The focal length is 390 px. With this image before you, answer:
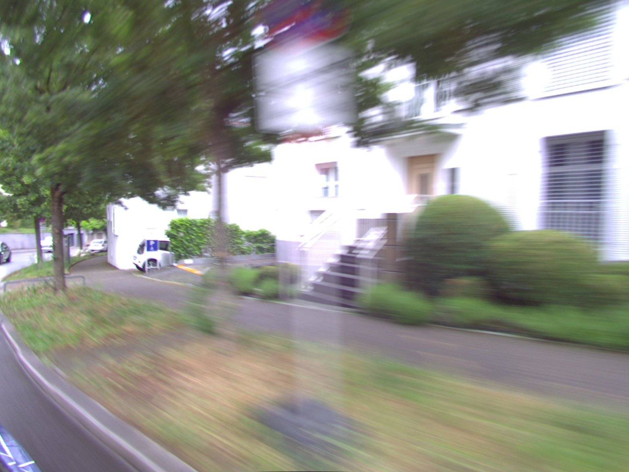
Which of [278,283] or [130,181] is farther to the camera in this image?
[278,283]

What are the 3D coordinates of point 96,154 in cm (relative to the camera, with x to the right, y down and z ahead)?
(-306, -111, 545)

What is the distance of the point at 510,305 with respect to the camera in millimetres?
6147

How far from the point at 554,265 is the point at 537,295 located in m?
0.46

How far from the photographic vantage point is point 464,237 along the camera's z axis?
615 centimetres

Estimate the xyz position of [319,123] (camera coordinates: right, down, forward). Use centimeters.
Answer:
(3, -64, 229)

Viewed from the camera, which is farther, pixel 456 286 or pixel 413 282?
pixel 413 282

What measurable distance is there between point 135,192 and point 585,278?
7.03 metres

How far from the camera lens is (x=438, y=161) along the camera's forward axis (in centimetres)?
949

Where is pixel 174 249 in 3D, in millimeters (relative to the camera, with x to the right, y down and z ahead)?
(-5386, 530, 14992)

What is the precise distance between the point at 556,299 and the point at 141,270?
49.7ft

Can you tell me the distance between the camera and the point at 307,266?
8.30 m

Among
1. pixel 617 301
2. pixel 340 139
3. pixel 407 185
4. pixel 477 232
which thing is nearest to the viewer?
pixel 340 139

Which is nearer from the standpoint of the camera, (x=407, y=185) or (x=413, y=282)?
(x=413, y=282)

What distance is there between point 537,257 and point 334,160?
7.19 metres

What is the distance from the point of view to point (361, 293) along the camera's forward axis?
7.33 m

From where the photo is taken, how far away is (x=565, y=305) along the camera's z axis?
5155 mm

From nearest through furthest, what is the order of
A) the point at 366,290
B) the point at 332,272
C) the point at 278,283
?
the point at 366,290, the point at 278,283, the point at 332,272

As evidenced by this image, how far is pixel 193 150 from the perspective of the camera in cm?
634

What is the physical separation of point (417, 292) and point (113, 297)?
6.70 meters

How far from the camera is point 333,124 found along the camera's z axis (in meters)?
2.33

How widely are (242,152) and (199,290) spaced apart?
5645mm

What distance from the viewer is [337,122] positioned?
235 centimetres
